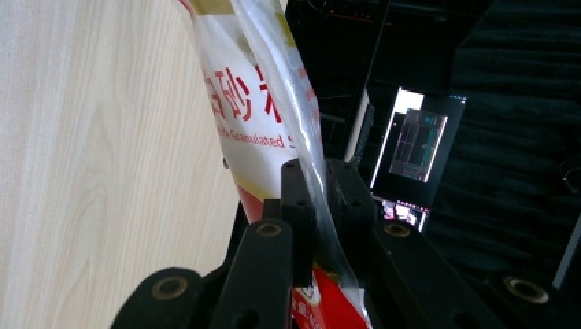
**Question:** Which is the more faraway one, the point at (125, 98) or the point at (232, 55)?
**Answer:** The point at (125, 98).

**Question:** Kindly provide the distance between the point at (232, 55) and the point at (255, 91).
**Answer:** 1.6 cm.

**Question:** Who's farther from the camera here, the point at (255, 91) or the point at (66, 315)?
**Answer:** The point at (66, 315).

**Question:** depth from camera for the point at (391, 207)
**Answer:** 160.8 cm.

**Question:** How far from the camera would you say the point at (43, 237) is?
**Answer:** 25.4 cm.

